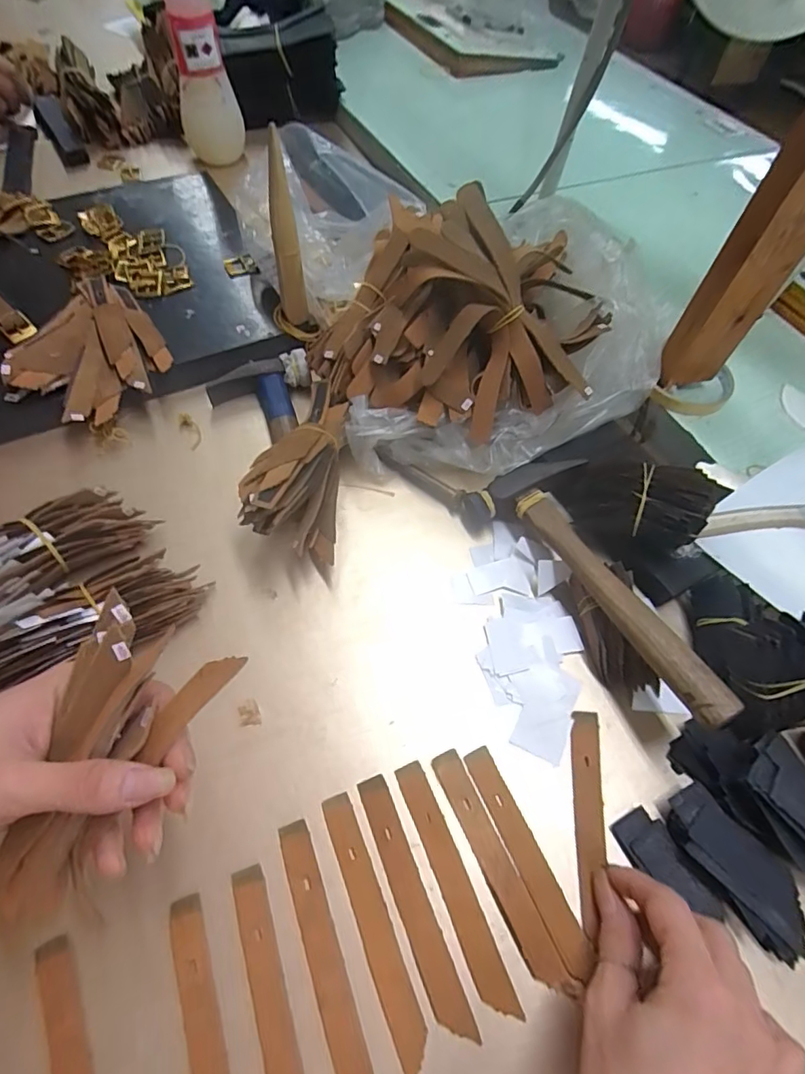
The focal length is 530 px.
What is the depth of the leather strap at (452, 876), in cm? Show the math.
Edge pixels: (405, 765), (506, 1015)
Physical span ≈ 14.7 cm
Span in pixels = √((506 − 405)² + (1015 − 765)²) = 270 px
Distance from the camera = focal length × physical span / span in pixels = 530 × 14.7 / 270 = 28.9 cm
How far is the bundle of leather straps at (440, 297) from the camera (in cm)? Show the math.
Edge pixels: (327, 328), (608, 328)
Physical span ≈ 22.3 cm
Span in pixels = 608 − 327 = 281 px
Distance from the camera = focal length × physical span / span in pixels = 530 × 22.3 / 281 = 42.1 cm
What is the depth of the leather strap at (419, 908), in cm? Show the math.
Edge pixels: (366, 781), (461, 1035)
Physical span ≈ 14.5 cm
Span in pixels = √((461 − 366)² + (1035 − 781)²) = 271 px
Distance from the camera = focal length × physical span / span in pixels = 530 × 14.5 / 271 = 28.4 cm
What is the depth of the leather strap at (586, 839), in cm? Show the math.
Edge pixels: (582, 711), (595, 939)
Physical span ≈ 13.3 cm
Span in pixels = √((595 − 582)² + (939 − 711)²) = 228 px
Distance from the camera = focal length × physical span / span in pixels = 530 × 13.3 / 228 = 30.9 cm
